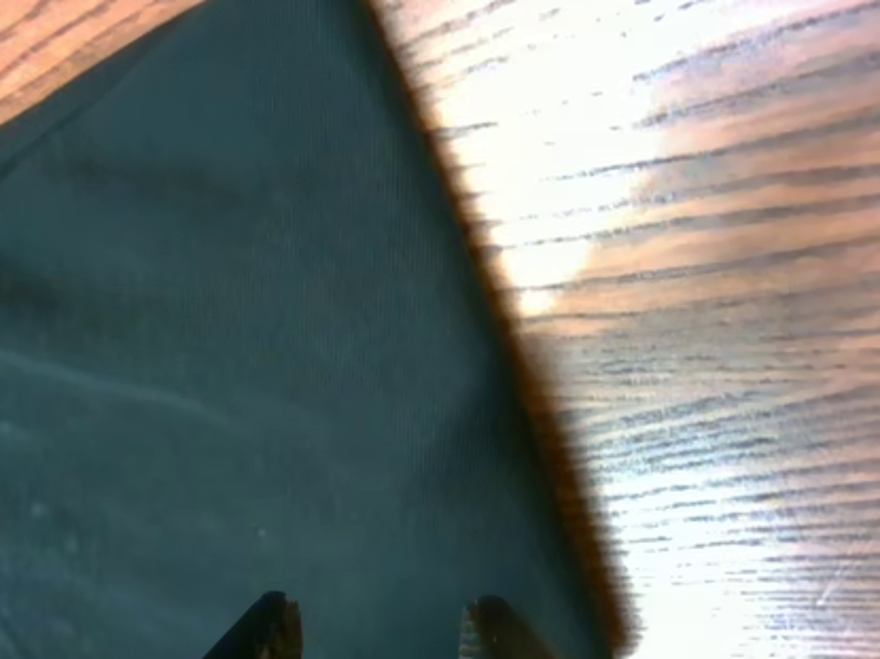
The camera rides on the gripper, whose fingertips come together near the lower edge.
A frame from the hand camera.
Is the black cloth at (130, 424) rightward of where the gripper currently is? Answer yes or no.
no
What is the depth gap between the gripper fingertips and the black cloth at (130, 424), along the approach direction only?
11.1cm
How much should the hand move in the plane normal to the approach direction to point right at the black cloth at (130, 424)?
7.6cm to the left and 2.8cm down
